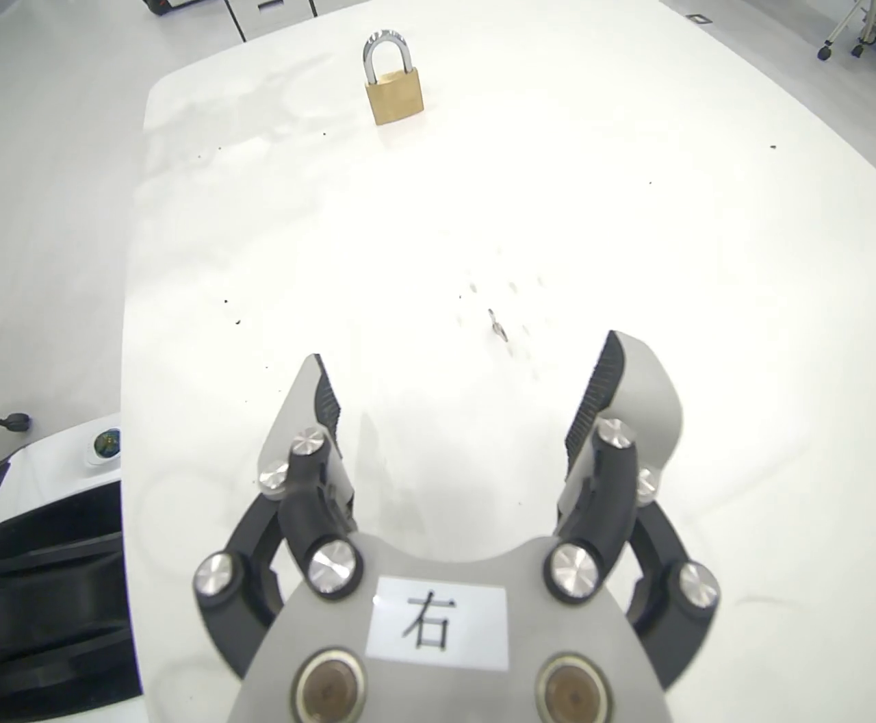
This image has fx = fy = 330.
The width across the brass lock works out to 4 cm.
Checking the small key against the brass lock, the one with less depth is the small key.
